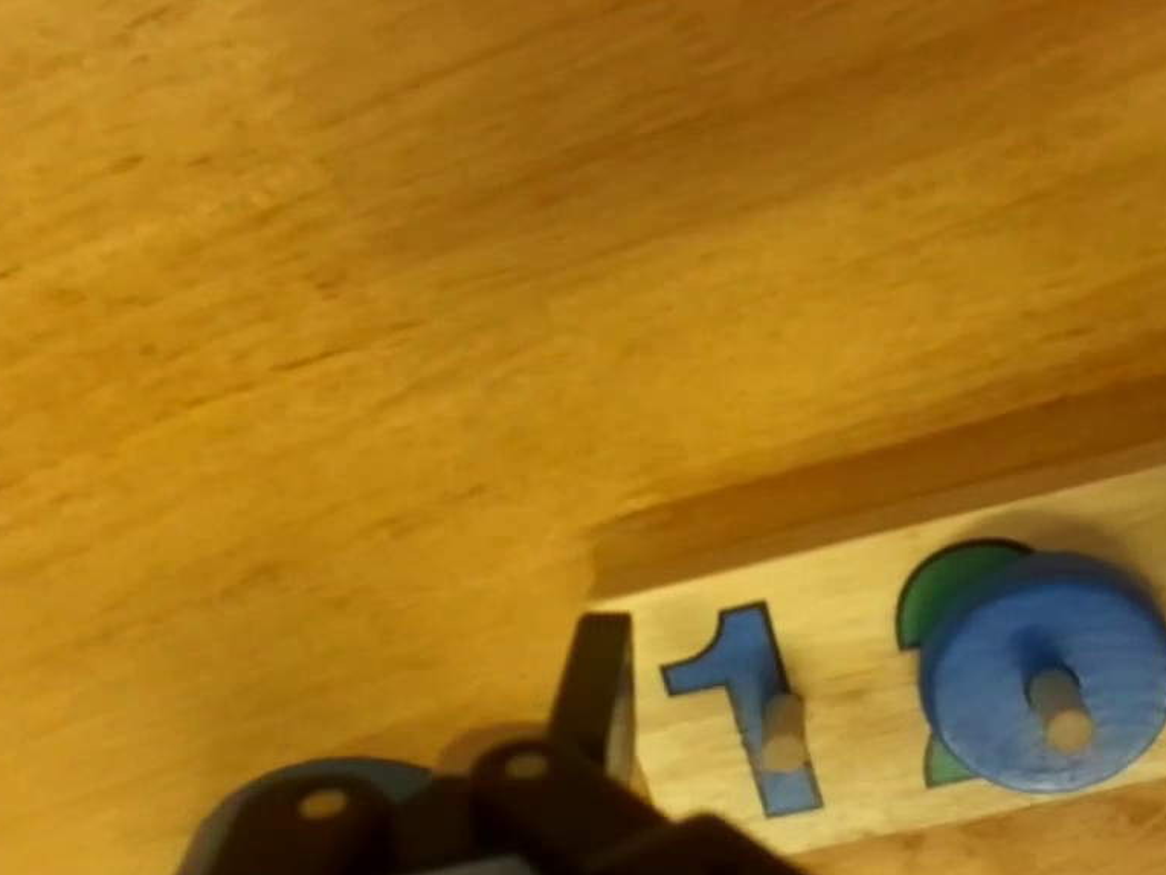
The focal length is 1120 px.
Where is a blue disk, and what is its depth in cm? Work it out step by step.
Location: (1111, 645)
Endpoints: (937, 742), (1160, 614)
Apparent size = √((1160 - 937)² + (742 - 614)²) = 257 px
Actual size ≈ 3.8 cm
Distance from the camera = focal length · actual size / apparent size = 1120 · 3.8 / 257 = 16.6 cm
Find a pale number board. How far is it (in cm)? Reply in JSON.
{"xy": [853, 694], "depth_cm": 18.0}
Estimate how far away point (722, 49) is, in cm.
15.4
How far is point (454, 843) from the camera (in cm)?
11.0
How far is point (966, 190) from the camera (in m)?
0.160
